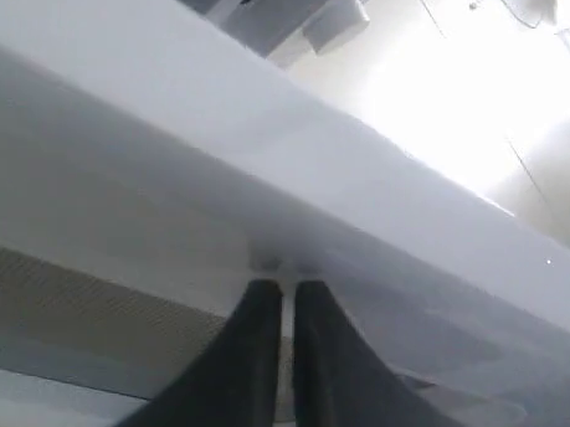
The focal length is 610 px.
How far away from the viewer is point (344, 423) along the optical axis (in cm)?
7.1

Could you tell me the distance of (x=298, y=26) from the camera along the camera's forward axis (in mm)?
330

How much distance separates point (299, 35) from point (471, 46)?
21.00 inches

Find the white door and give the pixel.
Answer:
(220,130)

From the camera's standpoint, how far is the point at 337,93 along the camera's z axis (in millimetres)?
580

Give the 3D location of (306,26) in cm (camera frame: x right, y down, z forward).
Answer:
(1.2, -10.2, 33.1)

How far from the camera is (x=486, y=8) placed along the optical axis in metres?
0.888

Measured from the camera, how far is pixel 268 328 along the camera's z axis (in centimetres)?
9.9

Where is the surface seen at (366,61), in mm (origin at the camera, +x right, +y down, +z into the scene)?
(86, -160, 636)

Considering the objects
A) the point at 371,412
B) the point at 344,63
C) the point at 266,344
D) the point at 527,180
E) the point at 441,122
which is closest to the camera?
the point at 371,412

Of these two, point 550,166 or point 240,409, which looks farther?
point 550,166

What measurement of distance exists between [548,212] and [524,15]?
15.36 inches

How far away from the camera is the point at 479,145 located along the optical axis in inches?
28.08

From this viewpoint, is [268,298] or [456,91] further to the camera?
[456,91]

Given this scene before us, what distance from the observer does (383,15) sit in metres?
0.699

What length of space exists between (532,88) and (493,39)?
0.091m

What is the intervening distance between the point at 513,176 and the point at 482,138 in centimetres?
6.1

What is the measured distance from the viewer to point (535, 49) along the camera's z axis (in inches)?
36.78
